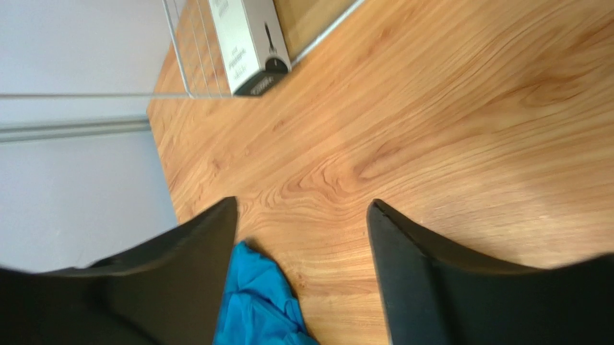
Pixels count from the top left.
Along the tool's pointing axis, how far past the tip is the blue cloth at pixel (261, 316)? Answer in centimeters. 2.6
How much lateral travel brings the tool tip in line with the blue cloth? Answer in centimeters. 5.3 left
Determine whether the gripper is lined up with the box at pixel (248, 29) to a tolerance of 2 cm. no
